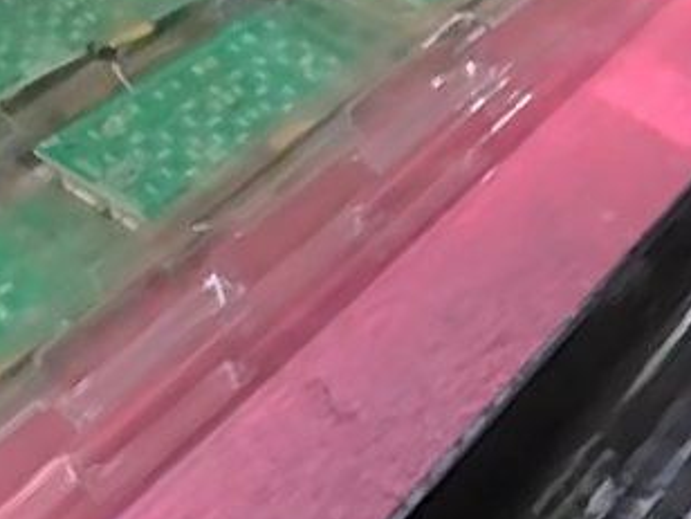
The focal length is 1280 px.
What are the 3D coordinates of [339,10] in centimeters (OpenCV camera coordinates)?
(-0.2, -7.4, 38.1)

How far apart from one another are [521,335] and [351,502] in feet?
0.21

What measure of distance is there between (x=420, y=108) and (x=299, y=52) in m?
0.04

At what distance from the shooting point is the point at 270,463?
0.999 feet

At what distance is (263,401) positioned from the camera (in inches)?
12.42

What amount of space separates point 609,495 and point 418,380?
5.7cm

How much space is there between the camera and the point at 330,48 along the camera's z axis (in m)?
0.37

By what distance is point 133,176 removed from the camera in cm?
33.4

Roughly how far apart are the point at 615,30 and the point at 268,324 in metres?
0.16

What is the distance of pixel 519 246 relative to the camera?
34.8 centimetres

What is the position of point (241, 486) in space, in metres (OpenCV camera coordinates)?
(-0.024, 0.053, 0.300)

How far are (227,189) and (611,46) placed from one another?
5.57 inches

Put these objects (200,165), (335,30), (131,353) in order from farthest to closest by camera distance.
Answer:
(335,30) > (200,165) > (131,353)

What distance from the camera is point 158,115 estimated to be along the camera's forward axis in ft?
1.16

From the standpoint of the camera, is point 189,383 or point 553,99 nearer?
point 189,383

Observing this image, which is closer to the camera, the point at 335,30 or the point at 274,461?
the point at 274,461

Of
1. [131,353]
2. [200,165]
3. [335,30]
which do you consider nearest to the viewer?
[131,353]

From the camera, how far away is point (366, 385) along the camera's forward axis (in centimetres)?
31.8

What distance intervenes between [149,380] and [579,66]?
17.2cm

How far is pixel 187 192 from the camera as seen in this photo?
0.33 metres

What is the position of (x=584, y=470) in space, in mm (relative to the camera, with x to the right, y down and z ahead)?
(55, 49, 294)

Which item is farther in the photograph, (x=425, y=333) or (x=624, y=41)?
(x=624, y=41)

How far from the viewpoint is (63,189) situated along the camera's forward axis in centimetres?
33.4
